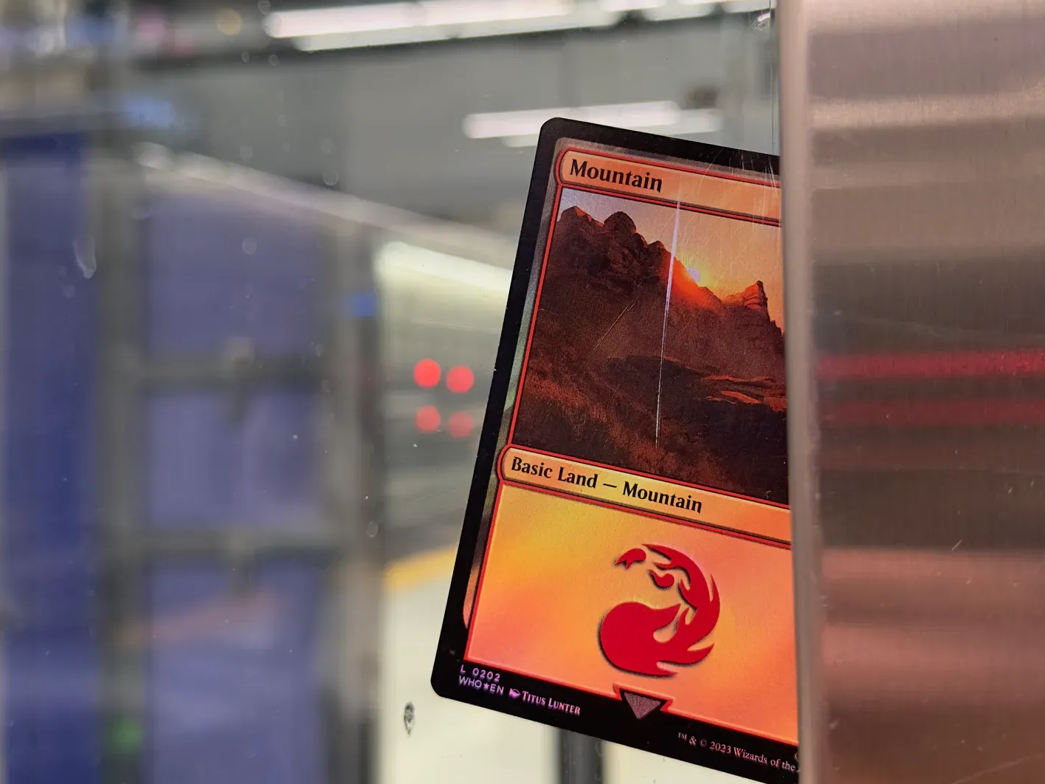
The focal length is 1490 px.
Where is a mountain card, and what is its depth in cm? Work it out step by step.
Pixel: (635, 465)
Edge pixels: (635, 745), (646, 136)
Size in the image = sqrt((646 - 635)^2 + (745 - 136)^2) = 609 px
Physical size ≈ 9.0 cm
Distance from the camera = focal length * physical size / size in the image = 1490 * 9.0 / 609 = 22.0 cm
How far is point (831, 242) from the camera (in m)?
0.15
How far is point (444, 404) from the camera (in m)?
0.25
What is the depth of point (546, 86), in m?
0.25
